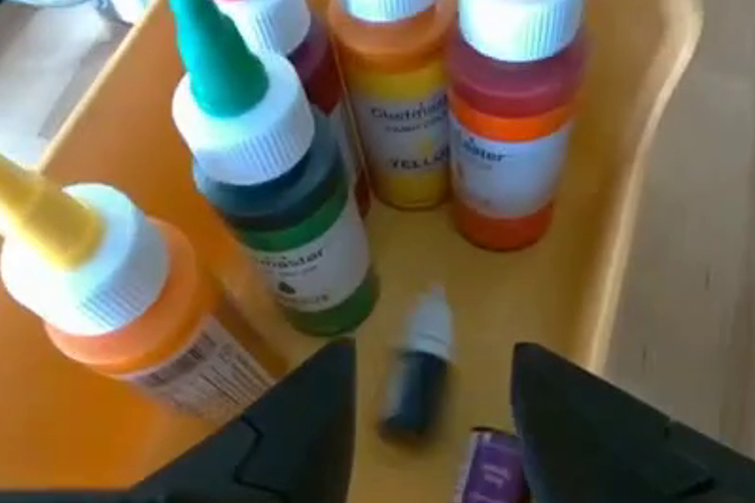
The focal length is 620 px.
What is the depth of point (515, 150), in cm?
16.5
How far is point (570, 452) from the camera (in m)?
0.08
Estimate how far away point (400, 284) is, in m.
0.21
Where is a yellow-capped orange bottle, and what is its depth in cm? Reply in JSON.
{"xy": [103, 269], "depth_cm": 11.3}
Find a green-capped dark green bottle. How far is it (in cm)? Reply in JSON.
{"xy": [269, 178], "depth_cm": 13.3}
